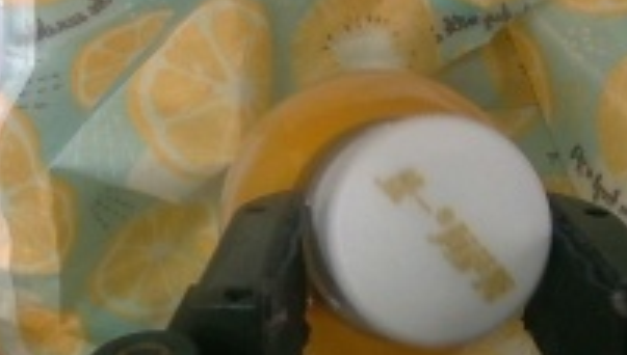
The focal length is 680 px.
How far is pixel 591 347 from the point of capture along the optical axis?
0.260 feet

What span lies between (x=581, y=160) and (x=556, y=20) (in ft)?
0.14

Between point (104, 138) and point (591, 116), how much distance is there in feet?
0.46

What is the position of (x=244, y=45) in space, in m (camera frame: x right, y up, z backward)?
(-0.016, 0.032, -0.170)

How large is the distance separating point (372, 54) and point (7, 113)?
98 millimetres

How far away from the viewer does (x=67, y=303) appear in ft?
0.69

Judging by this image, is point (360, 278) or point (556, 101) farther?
point (556, 101)

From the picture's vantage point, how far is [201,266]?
24.0cm

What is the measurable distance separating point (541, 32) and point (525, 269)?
14.0 centimetres

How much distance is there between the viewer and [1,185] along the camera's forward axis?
178mm

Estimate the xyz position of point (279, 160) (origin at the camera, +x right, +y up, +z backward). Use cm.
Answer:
(-0.6, 0.3, -12.4)

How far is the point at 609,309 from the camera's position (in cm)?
7.5

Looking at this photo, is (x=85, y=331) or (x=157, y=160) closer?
(x=157, y=160)

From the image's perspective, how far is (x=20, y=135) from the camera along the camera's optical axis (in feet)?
0.57

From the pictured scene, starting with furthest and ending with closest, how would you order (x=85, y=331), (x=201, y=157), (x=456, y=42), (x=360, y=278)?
(x=85, y=331), (x=456, y=42), (x=201, y=157), (x=360, y=278)

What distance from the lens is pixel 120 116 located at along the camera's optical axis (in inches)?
6.56

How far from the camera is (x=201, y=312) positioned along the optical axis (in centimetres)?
7.4

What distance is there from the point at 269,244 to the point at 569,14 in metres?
0.16

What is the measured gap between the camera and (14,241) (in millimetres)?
190

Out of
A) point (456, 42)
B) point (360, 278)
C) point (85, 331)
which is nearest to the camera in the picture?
point (360, 278)

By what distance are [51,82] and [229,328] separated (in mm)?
126

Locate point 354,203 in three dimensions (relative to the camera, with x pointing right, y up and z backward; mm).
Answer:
(5, -4, -89)

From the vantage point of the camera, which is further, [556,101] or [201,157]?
[556,101]
